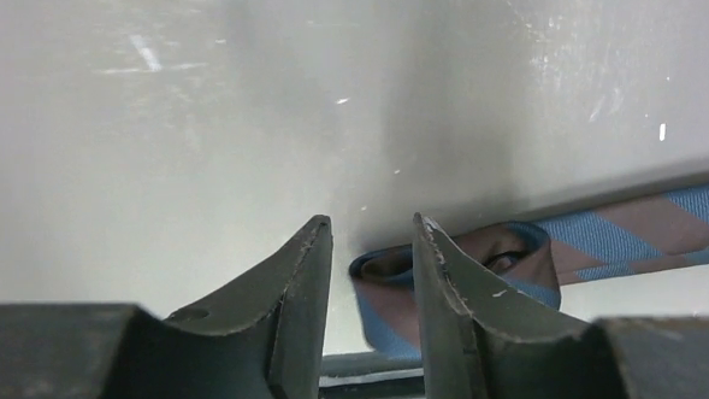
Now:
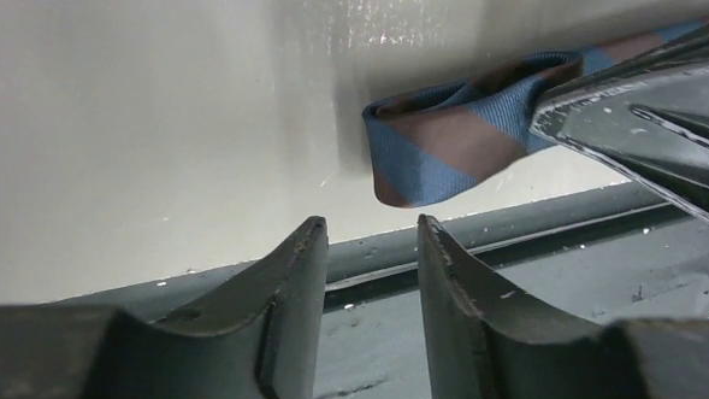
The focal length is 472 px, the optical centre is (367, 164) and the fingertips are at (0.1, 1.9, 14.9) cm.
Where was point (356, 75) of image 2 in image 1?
[350, 233]
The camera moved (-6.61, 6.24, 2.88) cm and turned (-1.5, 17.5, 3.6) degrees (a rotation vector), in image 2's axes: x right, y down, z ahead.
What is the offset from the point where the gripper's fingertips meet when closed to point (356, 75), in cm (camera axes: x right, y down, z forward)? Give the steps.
Match in image 1: (350, 233)
Lens distortion: small
Without the rotation = (350, 233) rotated by (1.5, -17.5, -3.6) degrees = (204, 230)
Disparity in y = 230 - 75 = 155 px
Pixels from centre = 230 - 164 = 66 px
Depth = (focal length * move down - pixels from centre * move ahead) / disparity = (472 * 6.24 - 66 * 2.88) / 155 = (2945.28 - 190.08) / 155 = 2755.2 / 155 = 17.8 cm
Right of the camera = (x - centre x) * depth / focal length = (356 - 367) * 17.8 / 472 = -0.4 cm
Down from the camera = (y - centre y) * depth / focal length = (75 - 164) * 17.8 / 472 = -3.4 cm
From the fingertips = (right, down, depth) - fingertips = (-0.4, -3.4, 17.8) - (0.1, 1.9, 14.9) = (-0.5, -5.3, 2.9) cm
Between the fingers? no
